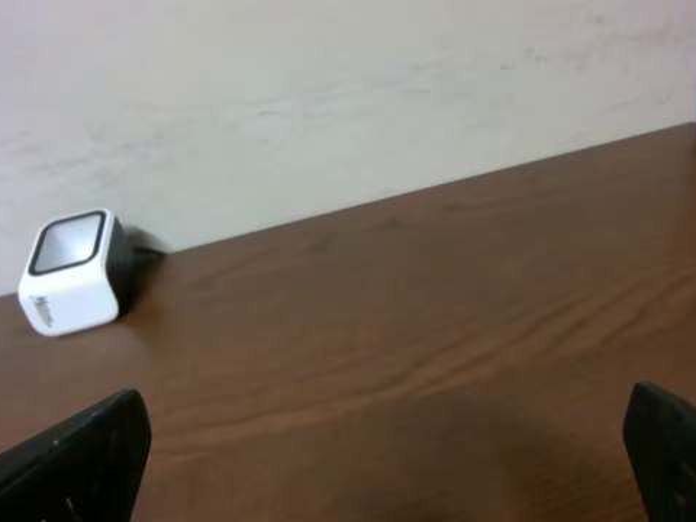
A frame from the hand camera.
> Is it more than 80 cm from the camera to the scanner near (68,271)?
No
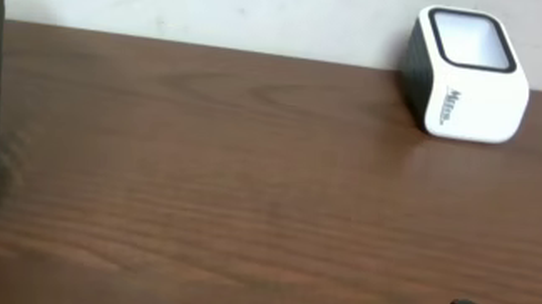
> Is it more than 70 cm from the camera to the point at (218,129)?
No
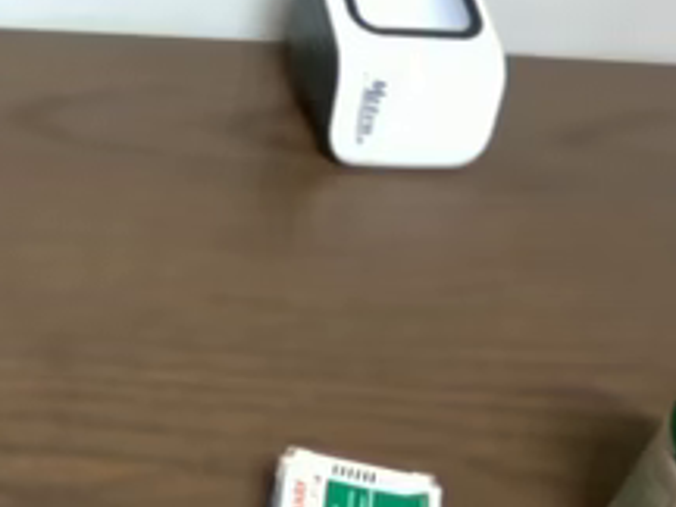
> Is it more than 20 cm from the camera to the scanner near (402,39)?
Yes
